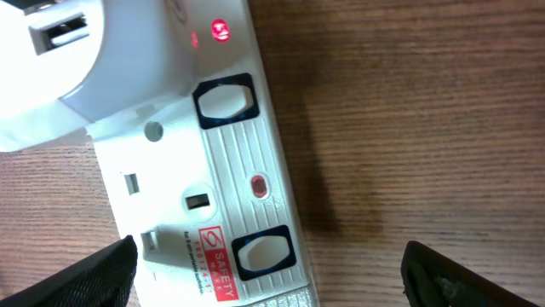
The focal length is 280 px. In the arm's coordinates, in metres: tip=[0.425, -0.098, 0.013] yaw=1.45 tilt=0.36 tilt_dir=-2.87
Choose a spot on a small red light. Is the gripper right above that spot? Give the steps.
Small red light: pixel (220, 29)
Where the gripper would land: (269, 254)
Error right in the image ≈ -0.017 m
Error up in the image ≈ 0.074 m
Image right, in the arm's axes = (cos(yaw), sin(yaw)) = (cos(1.45), sin(1.45)) = (0.121, 0.993)
Image up, in the arm's axes = (-sin(yaw), cos(yaw)) = (-0.993, 0.121)
Move = error right * image right + error up * image up = -0.017 * (0.121, 0.993) + 0.074 * (-0.993, 0.121) = (-0.076, -0.008) m
Target = tip + move = (0.425, -0.098) + (-0.076, -0.008) = (0.349, -0.106) m
Distance to move = sqrt((-0.076)^2 + (-0.008)^2) = 0.076 m
Lined up (within 0.02 m)? 0.076 >= 0.02, so no
